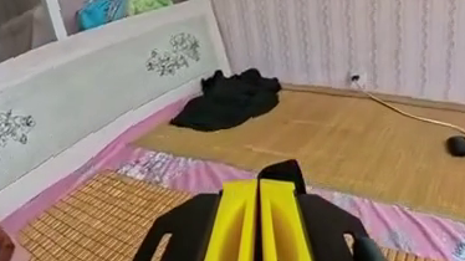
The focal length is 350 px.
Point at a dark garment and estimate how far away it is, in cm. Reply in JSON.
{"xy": [234, 101], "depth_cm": 166.0}
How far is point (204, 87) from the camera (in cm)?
184.8
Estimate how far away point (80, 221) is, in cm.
108.7
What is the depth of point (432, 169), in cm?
110.1
